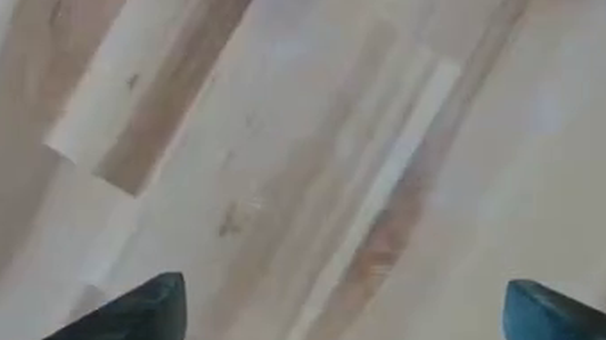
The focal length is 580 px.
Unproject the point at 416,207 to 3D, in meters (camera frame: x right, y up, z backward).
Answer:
(0.046, -0.015, -0.235)

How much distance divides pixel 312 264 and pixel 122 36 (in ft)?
0.396

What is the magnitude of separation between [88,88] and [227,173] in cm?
6.6

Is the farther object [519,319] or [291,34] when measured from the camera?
[291,34]

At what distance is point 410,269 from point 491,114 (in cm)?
7.1

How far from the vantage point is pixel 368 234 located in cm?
23.4

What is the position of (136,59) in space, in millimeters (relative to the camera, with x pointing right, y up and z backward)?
(-68, 45, -237)

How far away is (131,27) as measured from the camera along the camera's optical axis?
0.781ft

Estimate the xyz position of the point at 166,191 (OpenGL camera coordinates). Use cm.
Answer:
(-5.5, -0.9, -23.5)

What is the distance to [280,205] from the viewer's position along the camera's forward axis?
0.234 metres

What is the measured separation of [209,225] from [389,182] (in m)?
0.075

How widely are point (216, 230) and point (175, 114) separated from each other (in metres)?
0.050

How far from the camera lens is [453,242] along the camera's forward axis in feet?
0.768

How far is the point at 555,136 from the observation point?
236mm

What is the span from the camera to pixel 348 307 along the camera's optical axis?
0.763 ft

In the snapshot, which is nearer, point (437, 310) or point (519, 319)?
point (519, 319)

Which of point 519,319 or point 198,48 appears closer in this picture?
point 519,319

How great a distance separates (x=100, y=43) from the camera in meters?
0.238

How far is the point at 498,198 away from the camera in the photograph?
23.5 centimetres

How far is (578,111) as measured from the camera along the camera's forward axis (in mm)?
237

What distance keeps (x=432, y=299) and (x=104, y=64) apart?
164mm
